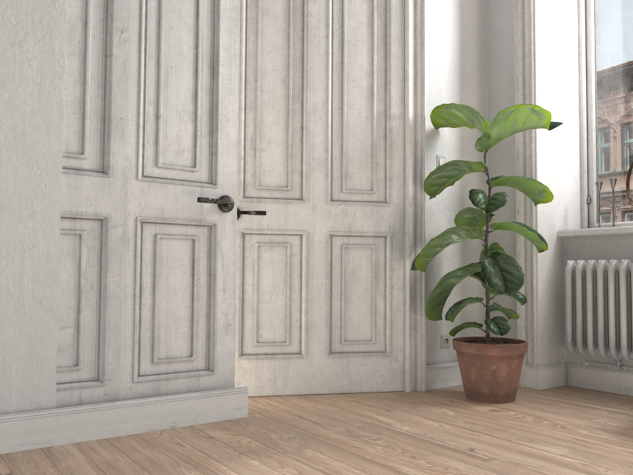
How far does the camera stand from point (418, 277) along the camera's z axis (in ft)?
11.2

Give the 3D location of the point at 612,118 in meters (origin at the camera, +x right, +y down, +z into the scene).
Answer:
(1.84, -0.74, 3.71)

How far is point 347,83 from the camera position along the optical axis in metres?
3.42

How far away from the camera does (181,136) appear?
8.81 ft

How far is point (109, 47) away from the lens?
8.21 ft

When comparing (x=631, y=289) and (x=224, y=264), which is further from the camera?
(x=631, y=289)

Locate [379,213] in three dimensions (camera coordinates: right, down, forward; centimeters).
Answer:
(36, -14, 339)

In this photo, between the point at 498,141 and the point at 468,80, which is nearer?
the point at 498,141

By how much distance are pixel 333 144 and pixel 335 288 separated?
2.68ft

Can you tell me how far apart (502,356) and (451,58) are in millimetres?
1846

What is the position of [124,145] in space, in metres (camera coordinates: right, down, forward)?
(-0.81, -0.39, 2.51)

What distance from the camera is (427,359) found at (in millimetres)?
3461

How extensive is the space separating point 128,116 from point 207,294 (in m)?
0.85

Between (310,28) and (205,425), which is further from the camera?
(310,28)

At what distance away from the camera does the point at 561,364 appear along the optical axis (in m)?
3.58

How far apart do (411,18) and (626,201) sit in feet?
5.60

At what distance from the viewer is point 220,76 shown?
2784 mm

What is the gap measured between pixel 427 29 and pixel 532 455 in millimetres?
2494

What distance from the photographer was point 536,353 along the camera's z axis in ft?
11.5

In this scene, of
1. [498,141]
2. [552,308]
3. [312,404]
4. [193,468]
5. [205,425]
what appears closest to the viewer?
[193,468]

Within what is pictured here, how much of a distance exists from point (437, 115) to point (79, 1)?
1979 millimetres

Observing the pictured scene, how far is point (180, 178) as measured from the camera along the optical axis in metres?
2.67

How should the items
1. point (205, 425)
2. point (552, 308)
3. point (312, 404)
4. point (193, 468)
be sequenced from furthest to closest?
point (552, 308), point (312, 404), point (205, 425), point (193, 468)
